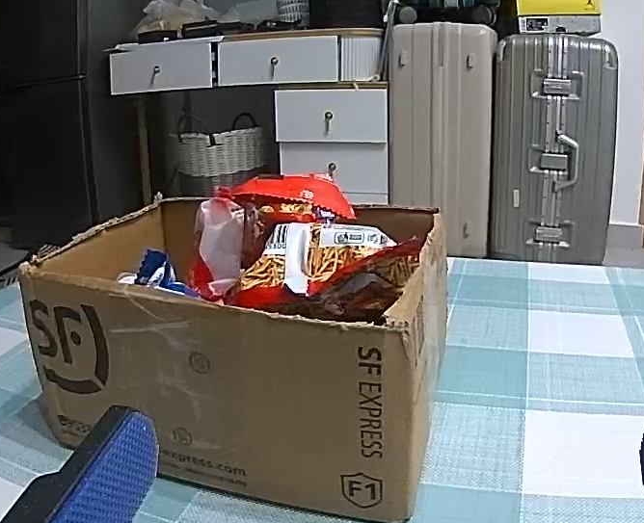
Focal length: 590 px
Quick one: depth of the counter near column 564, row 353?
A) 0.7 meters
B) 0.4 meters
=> B
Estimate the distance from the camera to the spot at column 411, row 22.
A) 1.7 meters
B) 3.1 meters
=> A
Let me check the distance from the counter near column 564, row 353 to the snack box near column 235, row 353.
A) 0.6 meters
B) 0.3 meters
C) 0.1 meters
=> B
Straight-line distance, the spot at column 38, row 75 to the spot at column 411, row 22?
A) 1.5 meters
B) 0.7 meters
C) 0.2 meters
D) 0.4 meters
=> A
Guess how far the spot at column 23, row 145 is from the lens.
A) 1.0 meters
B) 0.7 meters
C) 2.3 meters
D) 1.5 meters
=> C
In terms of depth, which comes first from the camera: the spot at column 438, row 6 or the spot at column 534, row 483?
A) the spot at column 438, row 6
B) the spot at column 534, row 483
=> B
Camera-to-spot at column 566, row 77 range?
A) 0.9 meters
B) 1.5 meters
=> B
